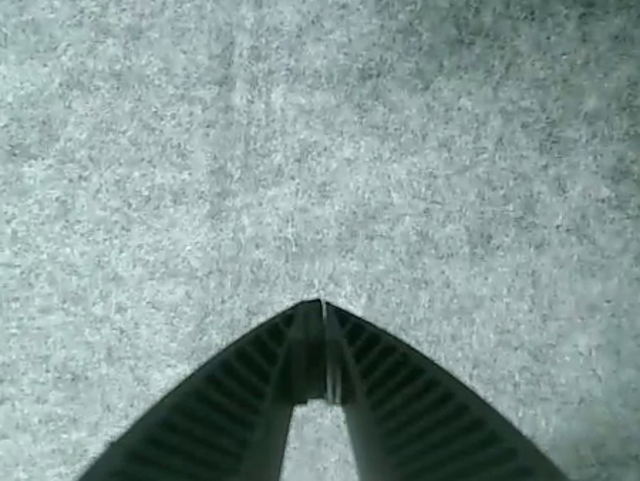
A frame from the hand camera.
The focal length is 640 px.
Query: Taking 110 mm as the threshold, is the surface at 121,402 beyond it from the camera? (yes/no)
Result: Yes.
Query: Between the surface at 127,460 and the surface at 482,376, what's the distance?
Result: ~160 mm.
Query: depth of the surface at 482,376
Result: ~225 mm.
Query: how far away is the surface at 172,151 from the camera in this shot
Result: ~204 mm.
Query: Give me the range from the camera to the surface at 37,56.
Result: ~197 mm.
